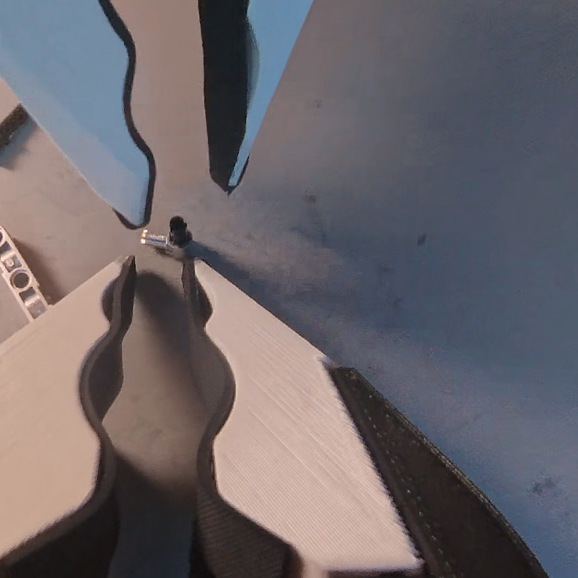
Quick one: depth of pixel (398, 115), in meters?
~0.180 m.
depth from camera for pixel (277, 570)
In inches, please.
~2.6 in.
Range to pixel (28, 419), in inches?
~3.0 in.
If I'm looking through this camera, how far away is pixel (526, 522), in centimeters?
~14.8 cm.
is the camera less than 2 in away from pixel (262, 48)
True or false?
False.
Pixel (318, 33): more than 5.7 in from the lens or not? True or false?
True.
